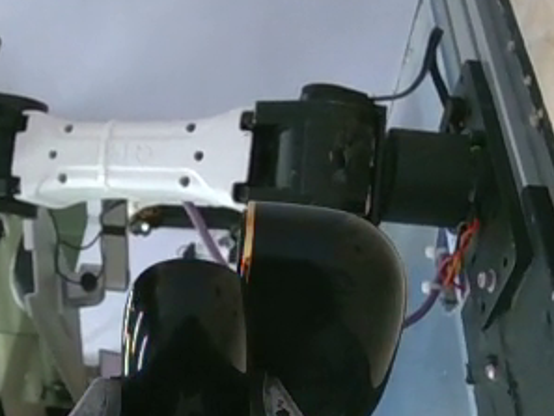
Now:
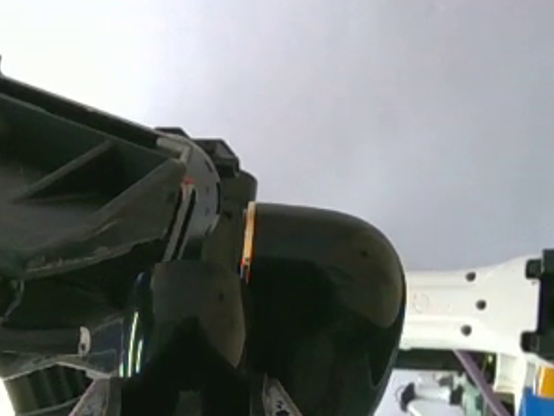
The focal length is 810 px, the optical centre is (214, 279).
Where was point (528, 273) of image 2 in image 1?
[242, 125]
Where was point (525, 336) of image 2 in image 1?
[236, 187]
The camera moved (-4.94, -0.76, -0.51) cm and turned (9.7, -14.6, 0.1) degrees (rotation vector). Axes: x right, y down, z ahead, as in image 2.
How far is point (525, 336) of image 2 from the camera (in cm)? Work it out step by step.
In image 1: (236, 187)
Lens distortion: small
With the camera's turn undone = (236, 187) rotated by (-9.7, 14.6, -0.1) degrees = (448, 324)
Parallax in x = 448 - 525 = -77 px
Pixels from centre = 448 - 214 = 234 px
Depth = (focal length × move right - pixels from centre × move ahead) / parallax = (810 × (-4.94) - 234 × (-0.51)) / (-77) = (-4001.4 - (-119.34)) / (-77) = -3882.06 / (-77) = 50.4 cm
